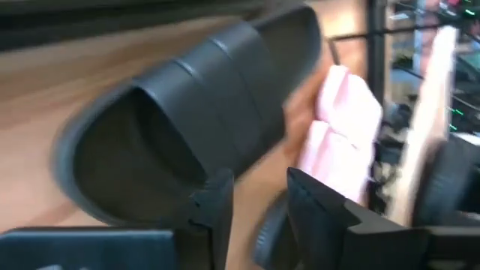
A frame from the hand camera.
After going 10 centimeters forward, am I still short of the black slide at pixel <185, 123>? no
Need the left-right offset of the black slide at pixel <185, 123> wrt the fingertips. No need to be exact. 4 centimeters to the left
